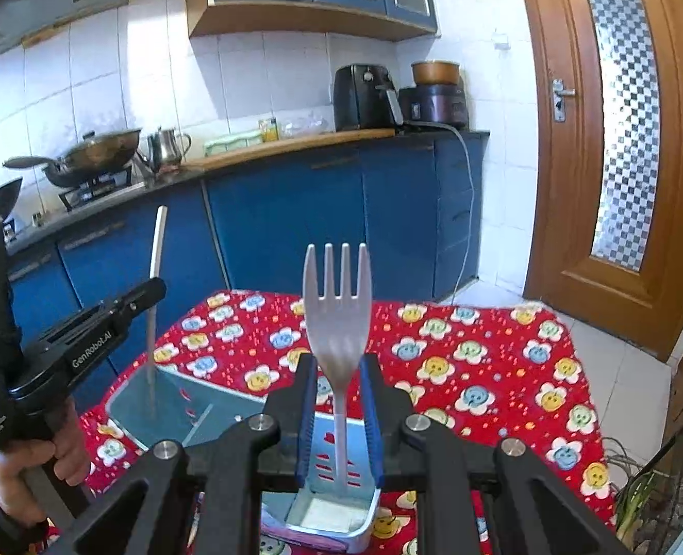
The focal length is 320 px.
how far away is the white fork near (336,307) from the camera in this shot
[centimeters]

13.0cm

How much distance separates the camera from the surface at (413,292), in centimeters?

129.0cm

What is the distance between the camera and the thin white stick near (157,247), in centimeters?

22.1cm

Estimate the distance between the camera and the bench near (490,369). [centimeters]

31.3cm

Given the surface at (110,159) and the surface at (439,294), return the one closer to the camera.

the surface at (110,159)

What depth does the camera see the surface at (339,345) at, in centimeters?

12.5cm

Distance of the surface at (556,256) relative to the bench near (490,369), in centimeters?

119.0cm

what depth is the surface at (222,185) at
[centimeters]

68.4cm

